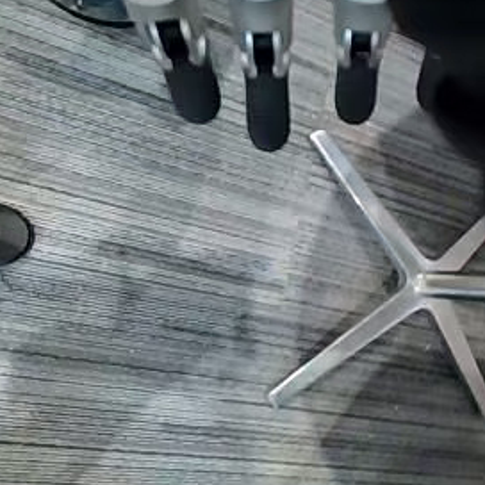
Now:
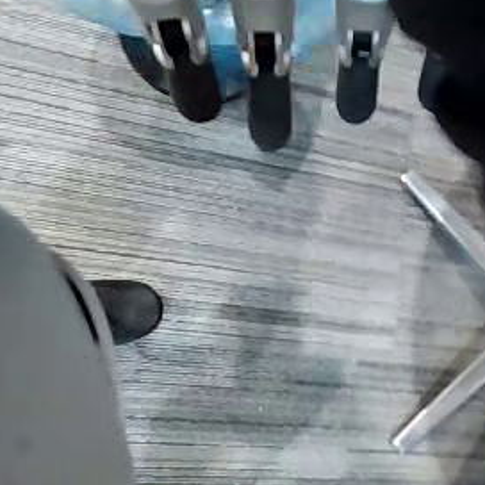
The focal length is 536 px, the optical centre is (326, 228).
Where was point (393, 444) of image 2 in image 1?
[267, 398]
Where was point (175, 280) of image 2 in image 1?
[51, 210]
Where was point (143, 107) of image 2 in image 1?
[33, 19]
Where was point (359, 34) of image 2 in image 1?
on the gripper
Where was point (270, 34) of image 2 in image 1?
on the gripper
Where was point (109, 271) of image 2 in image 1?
out of view
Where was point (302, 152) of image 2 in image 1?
hidden
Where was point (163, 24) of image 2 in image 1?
on the gripper
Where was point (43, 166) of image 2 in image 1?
out of view
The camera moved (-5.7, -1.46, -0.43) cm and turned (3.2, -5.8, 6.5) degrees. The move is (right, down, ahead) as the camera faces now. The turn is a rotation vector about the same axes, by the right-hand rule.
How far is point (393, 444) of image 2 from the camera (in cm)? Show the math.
Same point in image 1: (267, 398)
Lens distortion: small
Corrected for the turn = (267, 398) rotated by (-3.2, 5.8, -6.5) degrees = (342, 433)
Disparity in x = 342 - 393 = -51 px
Pixels from centre = 342 - 326 = 16 px
Depth = (focal length * move right - pixels from centre * move ahead) / disparity = (536 * (-5.7) - 16 * (-0.43)) / (-51) = (-3055.2 - (-6.88)) / (-51) = -3048.32 / (-51) = 59.8 cm
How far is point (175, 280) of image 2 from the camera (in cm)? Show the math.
Same point in image 1: (51, 210)
Lens distortion: small
Corrected for the turn = (51, 210) rotated by (-3.2, 5.8, -6.5) degrees = (117, 267)
Disparity in x = 117 - 175 = -58 px
Pixels from centre = 117 - 326 = -209 px
Depth = (focal length * move right - pixels from centre * move ahead) / disparity = (536 * (-5.7) - (-209) * (-0.43)) / (-58) = (-3055.2 - 89.87) / (-58) = -3145.07 / (-58) = 54.2 cm
